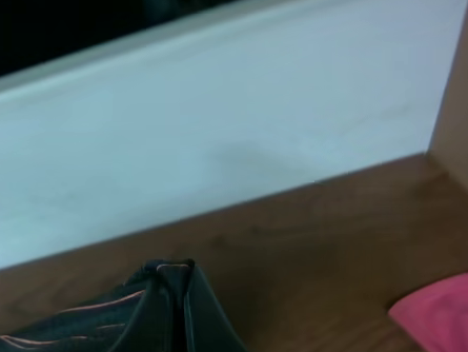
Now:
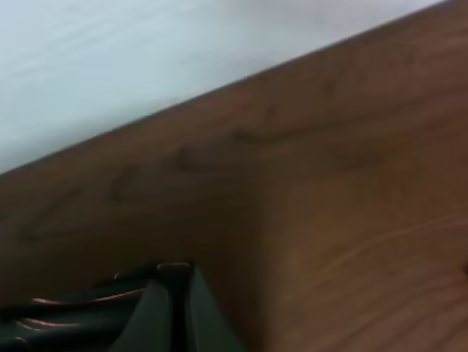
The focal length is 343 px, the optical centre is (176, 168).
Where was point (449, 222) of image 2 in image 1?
[375, 282]
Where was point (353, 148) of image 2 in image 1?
[321, 240]
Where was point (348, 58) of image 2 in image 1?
[317, 192]
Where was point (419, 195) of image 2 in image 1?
[358, 267]
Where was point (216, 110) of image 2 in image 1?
[238, 215]
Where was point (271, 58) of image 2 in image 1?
[273, 188]
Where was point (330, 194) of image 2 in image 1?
[308, 265]
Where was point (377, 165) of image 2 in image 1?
[335, 250]
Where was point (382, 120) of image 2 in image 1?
[337, 226]
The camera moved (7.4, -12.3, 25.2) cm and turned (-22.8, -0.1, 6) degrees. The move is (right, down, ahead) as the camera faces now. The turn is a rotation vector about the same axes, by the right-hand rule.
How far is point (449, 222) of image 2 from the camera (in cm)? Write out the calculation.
In image 1: (375, 282)
Lens distortion: small
With the camera's turn undone = (375, 282) rotated by (22.8, 0.1, -6) degrees = (372, 121)
Disparity in y = 121 - 222 = -101 px
Pixels from centre = 121 - 168 = -47 px
Depth = (focal length × move down - pixels from centre × move ahead) / disparity = (343 × (-12.3) - (-47) × 25.2) / (-101) = (-4218.9 - (-1184.4)) / (-101) = -3034.5 / (-101) = 30.0 cm
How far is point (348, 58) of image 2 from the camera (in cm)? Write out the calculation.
In image 1: (317, 192)
Lens distortion: small
With the camera's turn undone = (317, 192) rotated by (22.8, 0.1, -6) degrees = (321, 35)
Disparity in x = 321 - 348 = -27 px
Pixels from centre = 321 - 176 = 145 px
Depth = (focal length × move right - pixels from centre × move ahead) / disparity = (343 × 7.4 - 145 × 25.2) / (-27) = (2538.2 - 3654) / (-27) = -1115.8 / (-27) = 41.3 cm
